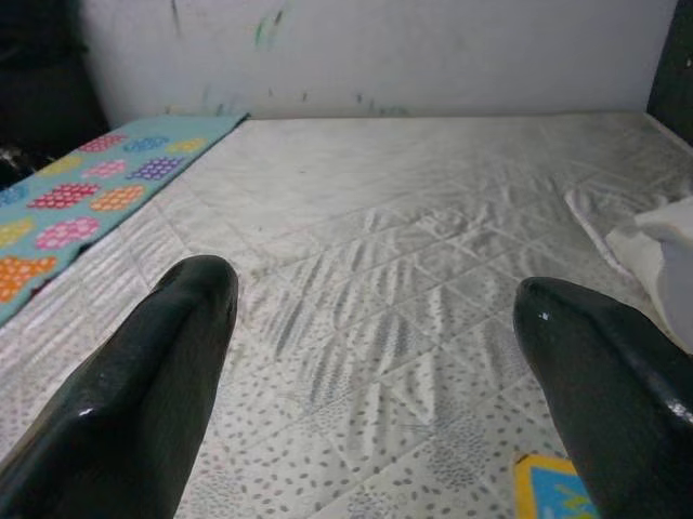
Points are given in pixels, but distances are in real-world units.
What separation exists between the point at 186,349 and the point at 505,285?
63.4 cm

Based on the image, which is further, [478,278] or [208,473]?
[478,278]

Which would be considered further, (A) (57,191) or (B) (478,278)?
(A) (57,191)

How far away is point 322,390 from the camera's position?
517 millimetres

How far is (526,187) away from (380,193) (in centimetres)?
30.1

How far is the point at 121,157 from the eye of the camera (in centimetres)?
125.3

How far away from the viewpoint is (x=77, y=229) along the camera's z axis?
0.914m

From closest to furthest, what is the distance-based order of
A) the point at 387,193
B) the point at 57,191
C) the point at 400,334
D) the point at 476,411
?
the point at 476,411 → the point at 400,334 → the point at 387,193 → the point at 57,191

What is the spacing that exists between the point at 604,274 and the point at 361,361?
40.1cm

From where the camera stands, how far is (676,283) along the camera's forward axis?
52.3cm

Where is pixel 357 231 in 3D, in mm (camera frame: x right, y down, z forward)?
(11, -48, 809)

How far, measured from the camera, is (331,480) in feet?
1.396

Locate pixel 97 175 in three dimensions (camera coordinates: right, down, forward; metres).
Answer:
(-0.674, -0.218, 1.155)

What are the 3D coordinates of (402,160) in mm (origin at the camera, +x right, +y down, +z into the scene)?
(123, -238, 1074)

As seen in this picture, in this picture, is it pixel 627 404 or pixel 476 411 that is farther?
pixel 476 411

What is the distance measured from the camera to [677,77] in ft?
3.423

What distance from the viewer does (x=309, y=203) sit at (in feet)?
3.023

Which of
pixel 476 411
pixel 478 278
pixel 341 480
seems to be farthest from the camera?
pixel 478 278

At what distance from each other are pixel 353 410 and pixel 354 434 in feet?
0.098

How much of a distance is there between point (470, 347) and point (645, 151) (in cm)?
76.0

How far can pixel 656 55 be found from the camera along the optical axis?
3.720 ft

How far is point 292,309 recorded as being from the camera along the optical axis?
643 millimetres

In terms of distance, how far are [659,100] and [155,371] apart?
1401 millimetres
